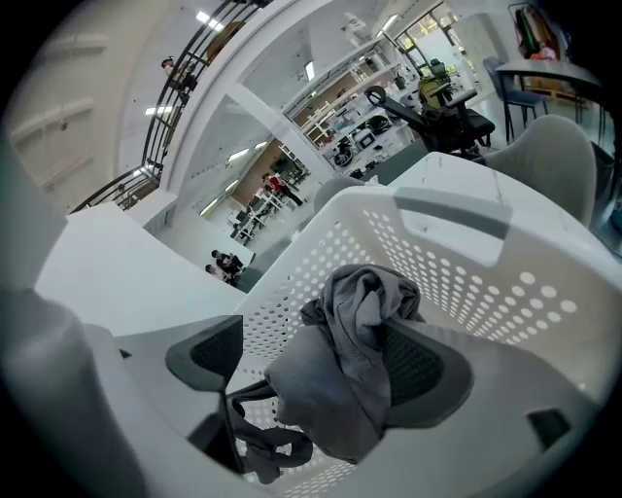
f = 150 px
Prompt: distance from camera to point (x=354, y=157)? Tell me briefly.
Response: Estimated at 2.12 metres.

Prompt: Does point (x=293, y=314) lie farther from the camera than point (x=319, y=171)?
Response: no

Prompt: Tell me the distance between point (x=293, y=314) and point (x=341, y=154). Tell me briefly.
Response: Approximately 2.64 metres.

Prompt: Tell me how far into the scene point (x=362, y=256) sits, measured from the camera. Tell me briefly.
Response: The depth is 0.24 metres.

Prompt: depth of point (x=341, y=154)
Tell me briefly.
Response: It's about 2.20 metres away.

